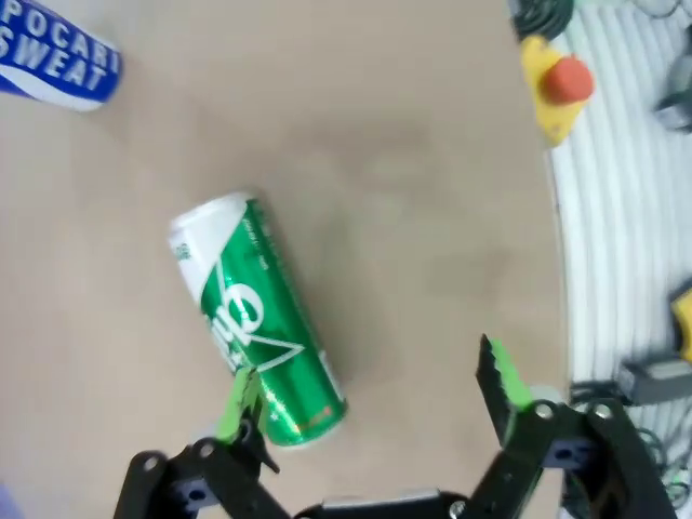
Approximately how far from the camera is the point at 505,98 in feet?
0.690

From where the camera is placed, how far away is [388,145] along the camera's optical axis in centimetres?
21.8

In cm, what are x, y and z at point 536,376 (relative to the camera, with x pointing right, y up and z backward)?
(12.6, -7.4, -23.4)

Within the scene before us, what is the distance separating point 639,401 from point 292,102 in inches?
18.05

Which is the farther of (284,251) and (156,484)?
(284,251)

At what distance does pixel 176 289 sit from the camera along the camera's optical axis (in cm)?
23.4

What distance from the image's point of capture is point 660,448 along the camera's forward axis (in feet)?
1.138

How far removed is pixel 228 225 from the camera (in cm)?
17.9

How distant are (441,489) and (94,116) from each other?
363mm

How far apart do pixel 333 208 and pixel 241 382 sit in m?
0.124

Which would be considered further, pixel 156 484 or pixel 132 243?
pixel 132 243

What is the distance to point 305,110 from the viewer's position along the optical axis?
0.710ft

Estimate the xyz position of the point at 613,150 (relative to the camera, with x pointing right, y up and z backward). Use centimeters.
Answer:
(28.2, 12.1, -33.6)

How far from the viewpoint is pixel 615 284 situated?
0.359 metres

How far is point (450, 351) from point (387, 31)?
0.200 meters

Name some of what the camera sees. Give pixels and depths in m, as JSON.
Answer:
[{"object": "blue can", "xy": [60, 66], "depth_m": 0.155}, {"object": "green can", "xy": [258, 320], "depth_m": 0.182}]

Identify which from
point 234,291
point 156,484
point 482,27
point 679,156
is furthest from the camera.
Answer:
point 679,156

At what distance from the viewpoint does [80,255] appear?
0.765 feet
